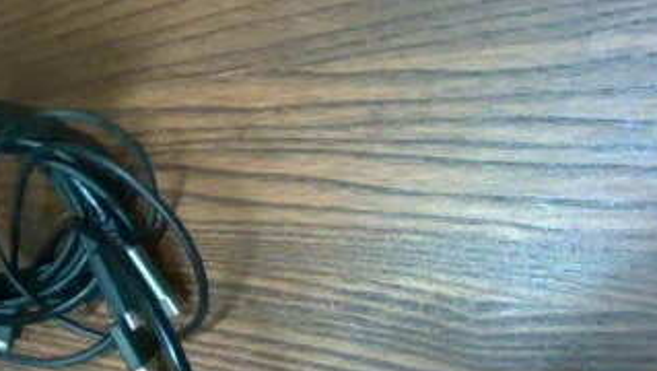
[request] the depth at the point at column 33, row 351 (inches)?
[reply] roughly 10.3 in
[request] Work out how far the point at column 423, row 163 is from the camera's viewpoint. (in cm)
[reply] roughly 20.8 cm
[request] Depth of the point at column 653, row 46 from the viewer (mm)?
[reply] roughly 188 mm
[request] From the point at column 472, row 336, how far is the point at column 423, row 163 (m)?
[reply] roughly 0.052 m
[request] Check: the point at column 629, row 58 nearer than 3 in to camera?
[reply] no
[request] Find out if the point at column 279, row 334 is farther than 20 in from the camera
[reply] no
